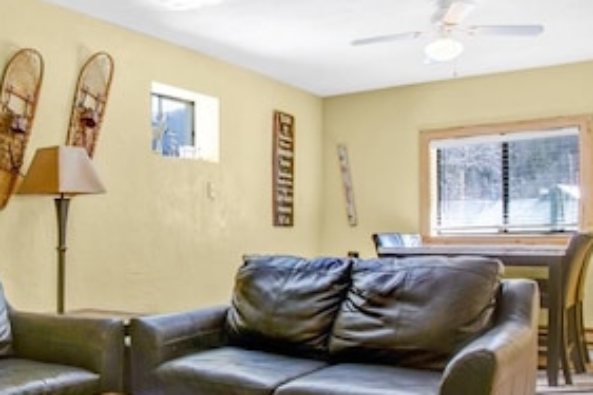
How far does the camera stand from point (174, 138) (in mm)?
4803

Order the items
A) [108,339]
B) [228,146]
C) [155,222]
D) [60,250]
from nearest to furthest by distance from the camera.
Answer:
1. [108,339]
2. [60,250]
3. [155,222]
4. [228,146]

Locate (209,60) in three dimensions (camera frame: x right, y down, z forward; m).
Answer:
(-0.66, -1.00, 5.02)

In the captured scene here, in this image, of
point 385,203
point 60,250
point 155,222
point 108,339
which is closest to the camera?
point 108,339

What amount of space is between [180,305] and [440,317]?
7.57ft

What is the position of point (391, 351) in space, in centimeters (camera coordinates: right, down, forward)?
(36, 61, 273)

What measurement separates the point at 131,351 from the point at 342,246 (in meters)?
4.02

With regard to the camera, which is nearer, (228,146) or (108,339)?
(108,339)

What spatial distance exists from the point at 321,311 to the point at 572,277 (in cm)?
226

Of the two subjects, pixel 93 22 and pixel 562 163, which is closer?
pixel 93 22

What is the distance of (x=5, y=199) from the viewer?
10.9 feet

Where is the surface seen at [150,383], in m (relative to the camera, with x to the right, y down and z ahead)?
(-0.60, 0.77, 2.65)

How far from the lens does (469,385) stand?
209 centimetres

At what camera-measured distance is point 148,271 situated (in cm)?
428

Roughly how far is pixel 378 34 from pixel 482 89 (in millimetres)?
1699

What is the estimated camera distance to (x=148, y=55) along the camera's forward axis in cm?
439

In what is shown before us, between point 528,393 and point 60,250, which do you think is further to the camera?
point 60,250

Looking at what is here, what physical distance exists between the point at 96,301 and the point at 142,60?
5.22ft

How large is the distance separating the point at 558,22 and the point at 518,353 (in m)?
2.95

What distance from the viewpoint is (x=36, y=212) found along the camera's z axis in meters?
3.50

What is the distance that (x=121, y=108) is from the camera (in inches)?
163

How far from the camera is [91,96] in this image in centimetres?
386

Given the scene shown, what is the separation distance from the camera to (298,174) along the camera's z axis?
246 inches
